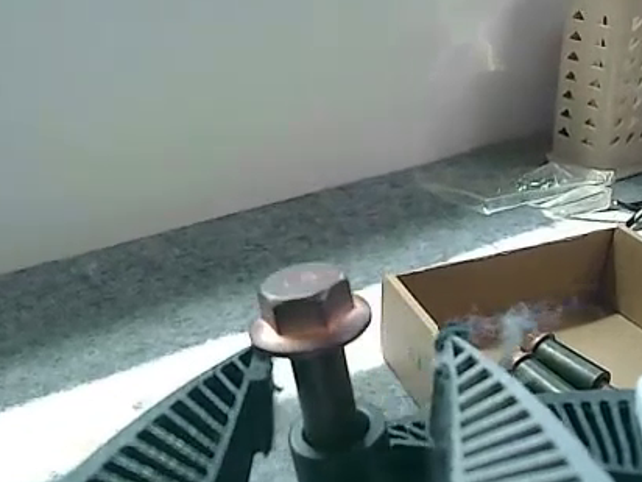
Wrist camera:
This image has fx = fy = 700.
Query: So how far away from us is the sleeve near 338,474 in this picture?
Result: about 124 millimetres
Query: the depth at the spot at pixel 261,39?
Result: about 499 millimetres
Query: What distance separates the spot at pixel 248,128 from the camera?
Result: about 522 millimetres
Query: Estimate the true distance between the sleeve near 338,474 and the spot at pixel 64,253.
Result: about 405 millimetres
